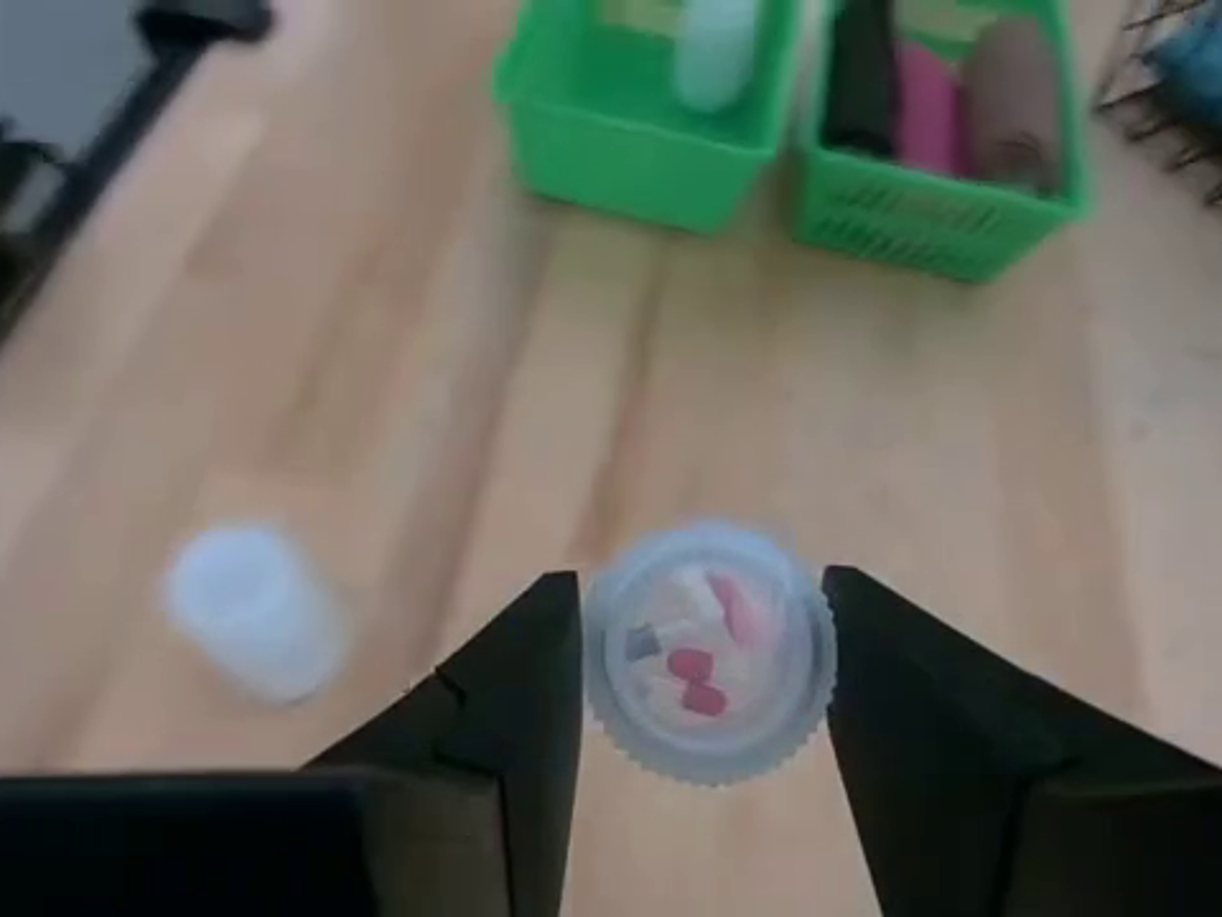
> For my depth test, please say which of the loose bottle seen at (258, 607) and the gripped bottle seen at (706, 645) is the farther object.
The loose bottle.
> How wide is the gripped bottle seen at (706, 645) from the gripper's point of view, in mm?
Around 27mm.
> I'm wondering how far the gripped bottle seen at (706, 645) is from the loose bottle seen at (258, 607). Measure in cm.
Around 14cm.
